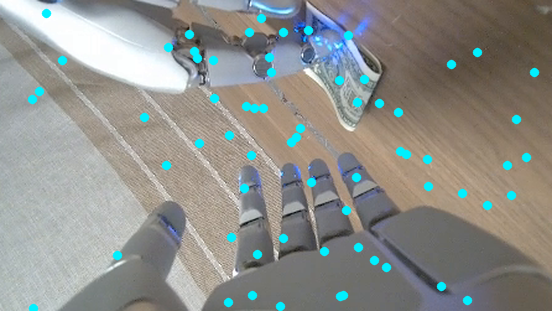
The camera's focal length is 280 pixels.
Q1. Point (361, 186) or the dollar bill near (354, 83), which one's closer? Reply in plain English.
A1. Of the dollar bill near (354, 83) and point (361, 186), the one in front from the camera's view is point (361, 186).

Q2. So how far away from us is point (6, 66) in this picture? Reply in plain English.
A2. Point (6, 66) appears at a camera distance of 71 cm.

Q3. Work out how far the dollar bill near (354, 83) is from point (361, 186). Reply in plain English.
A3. As the crow flies, the dollar bill near (354, 83) to point (361, 186) is 10 cm.

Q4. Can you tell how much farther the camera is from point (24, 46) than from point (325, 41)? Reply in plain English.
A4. In this image, point (24, 46) is behind point (325, 41) by roughly 53 cm.

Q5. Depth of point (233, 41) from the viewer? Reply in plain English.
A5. Point (233, 41) appears at a camera distance of 18 cm.

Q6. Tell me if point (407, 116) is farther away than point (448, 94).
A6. yep

